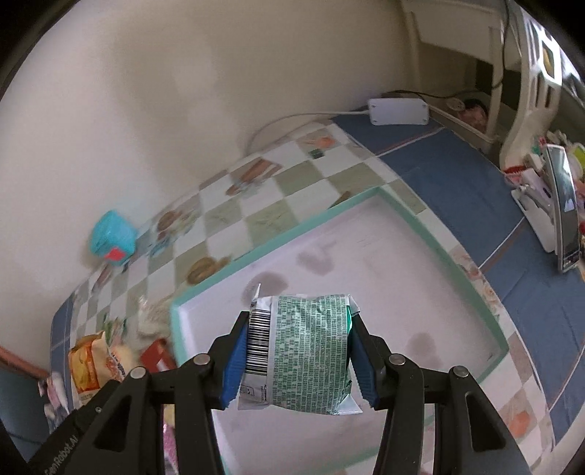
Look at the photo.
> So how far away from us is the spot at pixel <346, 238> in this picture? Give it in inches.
10 in
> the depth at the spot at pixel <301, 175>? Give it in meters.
0.33 m
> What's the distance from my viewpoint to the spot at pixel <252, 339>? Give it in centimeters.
10 cm
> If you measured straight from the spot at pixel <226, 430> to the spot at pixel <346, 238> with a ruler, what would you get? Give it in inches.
10 in
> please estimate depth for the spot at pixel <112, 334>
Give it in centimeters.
27 cm
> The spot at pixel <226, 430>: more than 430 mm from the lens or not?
no
